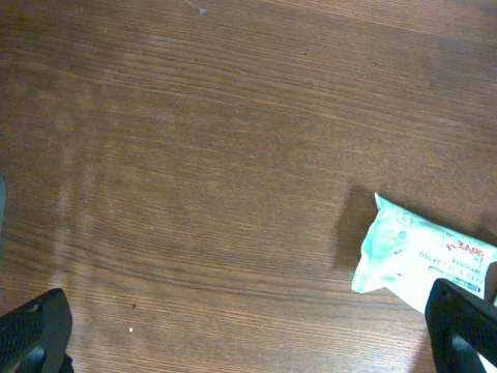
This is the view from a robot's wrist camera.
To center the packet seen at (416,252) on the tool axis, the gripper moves 13.9 cm to the right and 8.9 cm down.
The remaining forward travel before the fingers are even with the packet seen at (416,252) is 14.3 cm.
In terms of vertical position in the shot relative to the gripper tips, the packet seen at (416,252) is further up.
